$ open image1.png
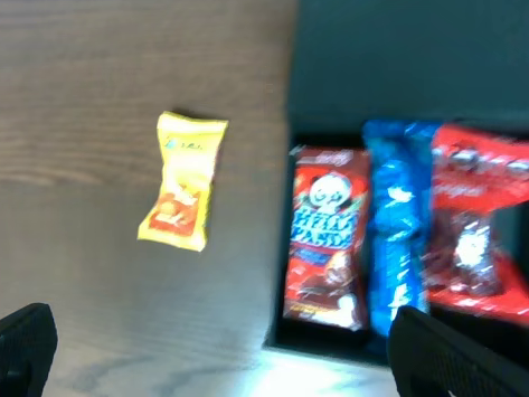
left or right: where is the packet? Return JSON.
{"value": "left"}
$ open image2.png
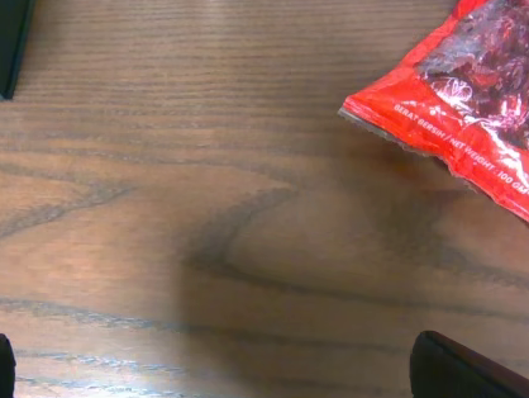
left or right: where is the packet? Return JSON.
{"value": "right"}
